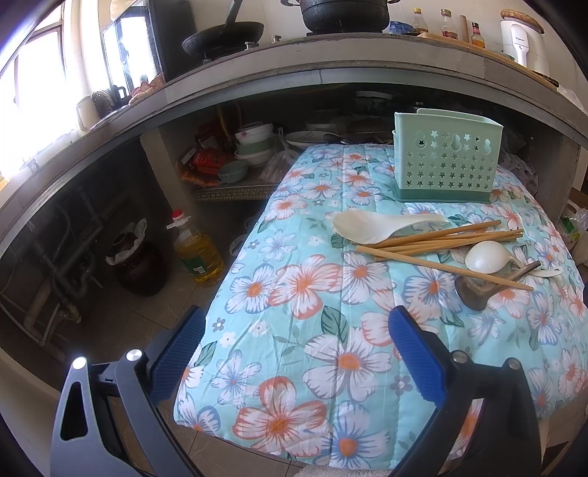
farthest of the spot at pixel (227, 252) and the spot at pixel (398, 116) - The spot at pixel (227, 252).
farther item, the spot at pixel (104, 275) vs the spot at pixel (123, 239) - The spot at pixel (104, 275).
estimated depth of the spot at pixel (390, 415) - 12 cm.
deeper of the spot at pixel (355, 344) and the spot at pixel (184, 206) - The spot at pixel (184, 206).
